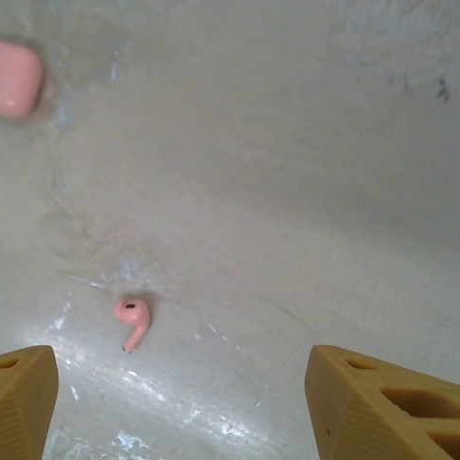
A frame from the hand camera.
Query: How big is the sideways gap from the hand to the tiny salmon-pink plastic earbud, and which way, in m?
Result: left 0.029
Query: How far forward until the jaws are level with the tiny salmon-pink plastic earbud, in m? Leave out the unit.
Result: 0.101
